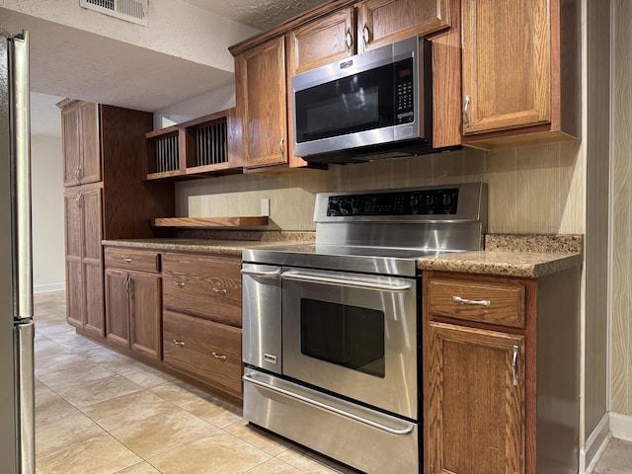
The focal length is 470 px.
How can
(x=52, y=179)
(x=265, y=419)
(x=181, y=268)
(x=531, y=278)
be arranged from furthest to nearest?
1. (x=52, y=179)
2. (x=181, y=268)
3. (x=265, y=419)
4. (x=531, y=278)

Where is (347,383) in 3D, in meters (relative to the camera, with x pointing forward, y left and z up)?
(1.87, -0.12, -0.59)

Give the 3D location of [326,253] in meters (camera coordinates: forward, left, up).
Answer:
(1.99, -0.04, -0.07)

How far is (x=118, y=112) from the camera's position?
3793 mm

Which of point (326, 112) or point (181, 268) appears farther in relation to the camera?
point (181, 268)

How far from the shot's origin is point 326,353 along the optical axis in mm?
1959

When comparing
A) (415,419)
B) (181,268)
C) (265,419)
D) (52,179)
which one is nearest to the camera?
(415,419)

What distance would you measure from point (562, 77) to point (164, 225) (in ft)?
9.74

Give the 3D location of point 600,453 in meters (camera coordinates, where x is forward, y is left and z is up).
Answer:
(1.99, -1.21, -0.92)

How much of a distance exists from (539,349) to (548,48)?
102 centimetres

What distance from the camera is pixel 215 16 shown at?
2822 millimetres

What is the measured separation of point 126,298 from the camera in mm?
3363

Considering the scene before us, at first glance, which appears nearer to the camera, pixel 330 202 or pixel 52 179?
pixel 330 202

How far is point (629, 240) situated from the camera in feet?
6.84

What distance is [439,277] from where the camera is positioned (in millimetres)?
1604

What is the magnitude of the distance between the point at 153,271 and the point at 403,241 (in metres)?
1.68

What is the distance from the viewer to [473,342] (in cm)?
153

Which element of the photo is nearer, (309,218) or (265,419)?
(265,419)

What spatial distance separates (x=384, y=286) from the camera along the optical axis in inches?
67.3

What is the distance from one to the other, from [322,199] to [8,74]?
1747 millimetres

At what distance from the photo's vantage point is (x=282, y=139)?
2.55m

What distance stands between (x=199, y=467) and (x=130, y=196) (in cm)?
251

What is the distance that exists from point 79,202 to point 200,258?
6.55 feet
